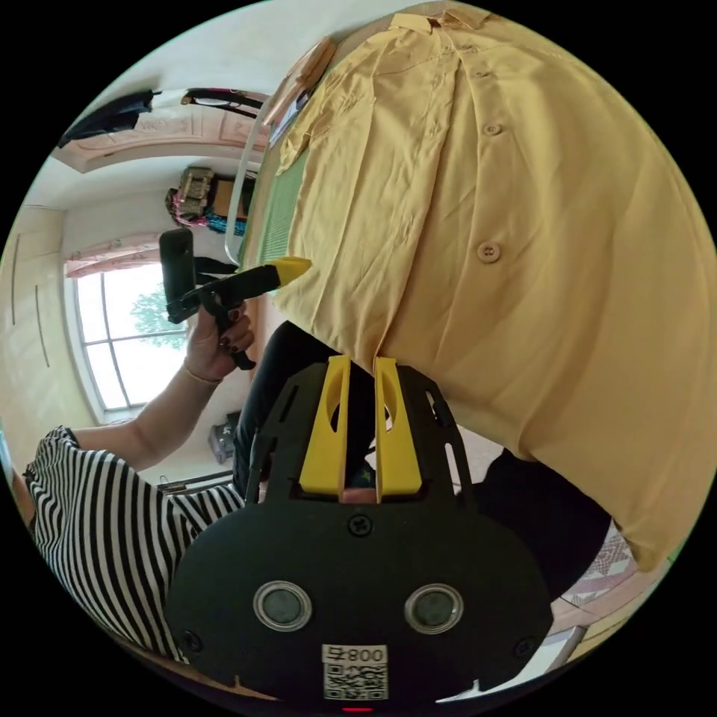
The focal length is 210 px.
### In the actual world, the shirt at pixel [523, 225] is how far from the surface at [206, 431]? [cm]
I get 436.1 centimeters.

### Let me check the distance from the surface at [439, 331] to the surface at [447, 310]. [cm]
Around 1.7 centimeters.

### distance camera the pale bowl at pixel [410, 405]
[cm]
I can't tell, because I don't see any pale bowl.

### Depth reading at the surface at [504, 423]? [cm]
Approximately 11.8 centimeters.

